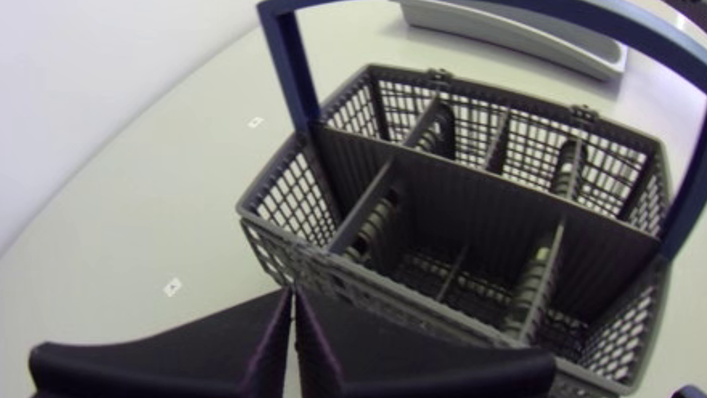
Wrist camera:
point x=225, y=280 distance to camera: 307 millimeters
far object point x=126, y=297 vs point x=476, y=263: point x=126, y=297
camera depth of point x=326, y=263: 177 millimeters
